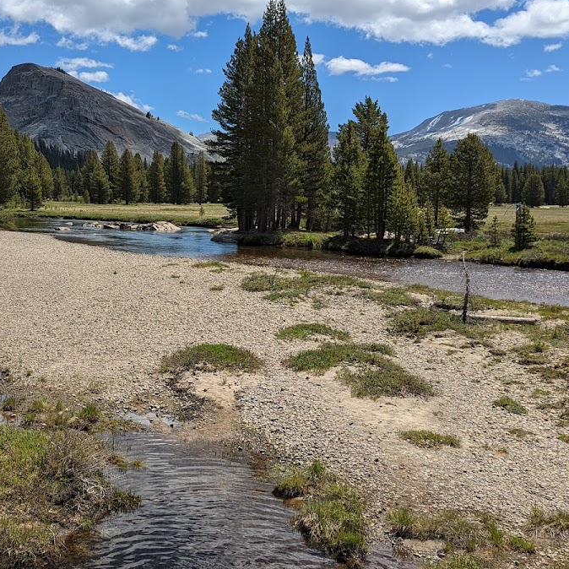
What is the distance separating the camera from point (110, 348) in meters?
20.6

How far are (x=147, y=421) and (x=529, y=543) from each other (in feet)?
32.9

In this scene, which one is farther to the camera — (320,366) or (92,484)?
(320,366)

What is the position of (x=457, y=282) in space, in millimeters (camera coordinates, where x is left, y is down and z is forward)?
(-13846, -171, 41209)

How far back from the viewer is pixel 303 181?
70962 mm

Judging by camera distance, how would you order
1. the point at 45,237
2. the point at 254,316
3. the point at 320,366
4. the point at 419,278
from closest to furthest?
1. the point at 320,366
2. the point at 254,316
3. the point at 419,278
4. the point at 45,237

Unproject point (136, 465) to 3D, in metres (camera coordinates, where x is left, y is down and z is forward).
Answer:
(3.59, 4.38, 12.28)

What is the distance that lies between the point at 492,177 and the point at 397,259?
2760cm

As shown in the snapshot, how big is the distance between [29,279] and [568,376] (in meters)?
31.3

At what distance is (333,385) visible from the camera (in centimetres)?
1767

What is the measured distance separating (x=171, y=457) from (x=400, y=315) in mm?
17345

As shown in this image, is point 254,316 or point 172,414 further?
point 254,316

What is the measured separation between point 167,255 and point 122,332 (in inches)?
1201

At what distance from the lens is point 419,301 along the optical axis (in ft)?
103

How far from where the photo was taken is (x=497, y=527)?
405 inches

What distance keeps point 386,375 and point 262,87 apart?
5027 cm

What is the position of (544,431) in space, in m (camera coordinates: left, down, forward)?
(-7.29, 4.12, 14.48)

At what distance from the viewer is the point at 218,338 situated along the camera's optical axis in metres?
22.4

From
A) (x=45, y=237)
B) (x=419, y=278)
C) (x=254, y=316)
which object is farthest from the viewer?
(x=45, y=237)

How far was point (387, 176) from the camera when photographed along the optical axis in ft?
191

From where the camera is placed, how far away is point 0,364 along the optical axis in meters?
18.5

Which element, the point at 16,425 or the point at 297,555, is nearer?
the point at 297,555

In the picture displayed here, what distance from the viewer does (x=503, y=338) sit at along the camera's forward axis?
23476mm
